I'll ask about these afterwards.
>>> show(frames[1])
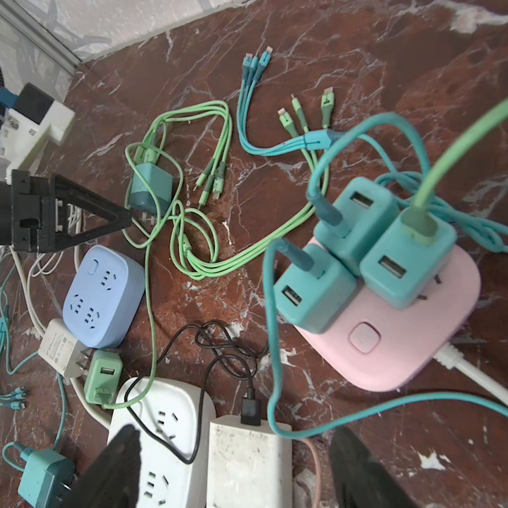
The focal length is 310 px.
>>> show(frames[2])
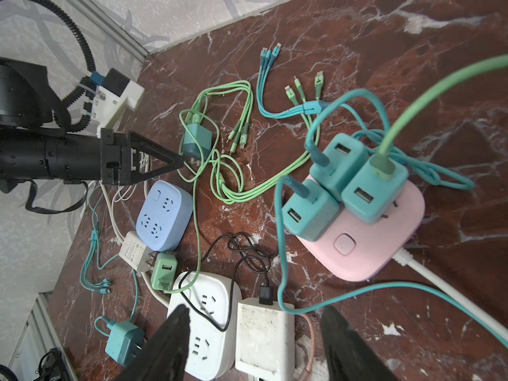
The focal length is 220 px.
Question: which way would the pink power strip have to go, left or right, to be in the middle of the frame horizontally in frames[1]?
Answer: left

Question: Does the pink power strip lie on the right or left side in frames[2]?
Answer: right

